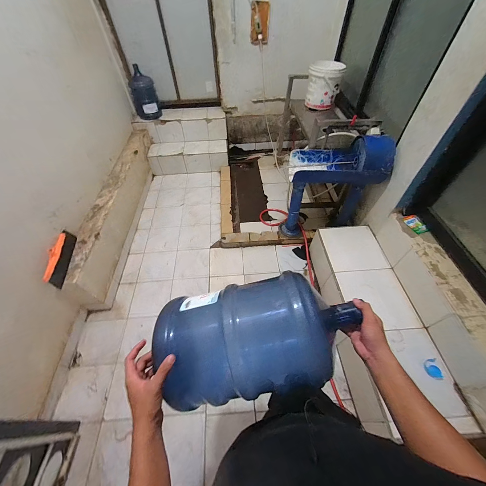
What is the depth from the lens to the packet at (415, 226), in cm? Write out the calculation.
Edges: (407, 215), (423, 233)
True span parallel to the image plane ≈ 15.7 cm
Span in the image = sqrt((423 - 407)^2 + (233 - 215)^2) = 24 px
Focal length ≈ 220 px
Depth = focal length * true span / span in the image = 220 * 15.7 / 24 = 143.9 cm
